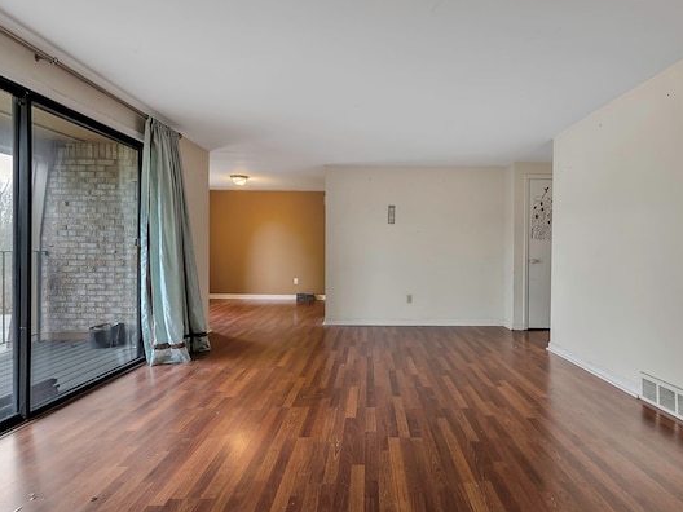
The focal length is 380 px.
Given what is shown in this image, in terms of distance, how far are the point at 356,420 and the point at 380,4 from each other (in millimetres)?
2385

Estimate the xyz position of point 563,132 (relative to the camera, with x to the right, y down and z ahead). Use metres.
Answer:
(2.29, -1.27, 3.74)

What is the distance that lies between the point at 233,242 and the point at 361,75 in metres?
6.32

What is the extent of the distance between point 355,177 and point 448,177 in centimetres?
138

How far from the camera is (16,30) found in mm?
2226

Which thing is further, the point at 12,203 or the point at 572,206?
the point at 572,206

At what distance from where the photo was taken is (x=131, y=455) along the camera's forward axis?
2.11 meters

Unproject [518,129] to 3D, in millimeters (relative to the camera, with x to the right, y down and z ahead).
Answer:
(1800, -1282, 3722)

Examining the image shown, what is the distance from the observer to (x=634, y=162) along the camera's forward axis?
2.77 m

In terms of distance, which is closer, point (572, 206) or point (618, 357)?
point (618, 357)

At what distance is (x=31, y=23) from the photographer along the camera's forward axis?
2.16 meters

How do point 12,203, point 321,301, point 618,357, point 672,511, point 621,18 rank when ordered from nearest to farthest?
point 672,511 < point 621,18 < point 12,203 < point 618,357 < point 321,301

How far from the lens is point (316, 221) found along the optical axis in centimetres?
827

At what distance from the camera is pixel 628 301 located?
283 cm

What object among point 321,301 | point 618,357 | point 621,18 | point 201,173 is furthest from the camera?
point 321,301

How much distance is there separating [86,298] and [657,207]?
4.66m

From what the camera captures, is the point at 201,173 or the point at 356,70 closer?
the point at 356,70

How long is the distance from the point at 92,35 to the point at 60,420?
7.77ft

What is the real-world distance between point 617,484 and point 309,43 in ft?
9.21

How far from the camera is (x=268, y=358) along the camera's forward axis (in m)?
3.93

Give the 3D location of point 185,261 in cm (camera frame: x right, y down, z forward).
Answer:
(-163, 6, 411)

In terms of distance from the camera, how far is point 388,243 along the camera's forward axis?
220 inches

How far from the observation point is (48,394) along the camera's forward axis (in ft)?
9.38
